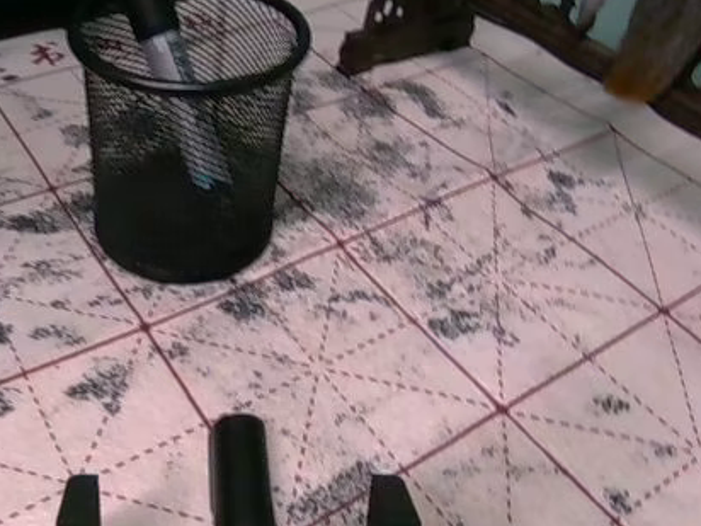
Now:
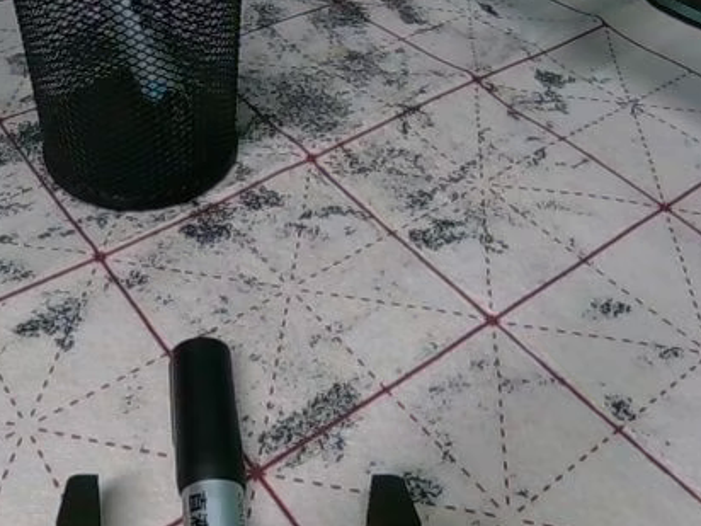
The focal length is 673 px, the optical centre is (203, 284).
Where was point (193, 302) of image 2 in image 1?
[229, 375]
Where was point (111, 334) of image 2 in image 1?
[154, 402]
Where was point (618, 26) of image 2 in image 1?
[625, 132]
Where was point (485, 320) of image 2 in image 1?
[496, 409]
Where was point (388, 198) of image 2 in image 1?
[410, 286]
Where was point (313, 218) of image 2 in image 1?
[341, 302]
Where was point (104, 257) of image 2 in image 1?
[149, 328]
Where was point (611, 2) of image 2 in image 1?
[620, 109]
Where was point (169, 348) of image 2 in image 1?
[207, 418]
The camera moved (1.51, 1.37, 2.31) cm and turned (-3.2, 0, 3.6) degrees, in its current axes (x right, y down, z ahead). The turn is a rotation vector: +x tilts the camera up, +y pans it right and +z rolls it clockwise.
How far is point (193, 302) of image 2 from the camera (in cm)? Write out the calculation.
In image 1: (229, 375)
Lens distortion: small
Without the rotation = (229, 375) rotated by (3.2, 0, -3.6) degrees = (233, 335)
Shift in x = 233 - 193 = 40 px
Pixels from centre = 233 - 203 = 30 px
Depth = (focal length * move right - pixels from centre * move ahead) / shift = (673 * 1.51 - 30 * 2.31) / 40 = (1016.23 - 69.3) / 40 = 946.93 / 40 = 23.7 cm
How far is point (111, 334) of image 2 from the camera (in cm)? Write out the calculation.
In image 1: (154, 402)
Lens distortion: small
Without the rotation = (154, 402) rotated by (3.2, 0, -3.6) degrees = (161, 366)
Shift in x = 161 - 111 = 50 px
Pixels from centre = 161 - 203 = -42 px
Depth = (focal length * move right - pixels from centre * move ahead) / shift = (673 * 1.51 - (-42) * 2.31) / 50 = (1016.23 - (-97.02)) / 50 = 1113.25 / 50 = 22.3 cm
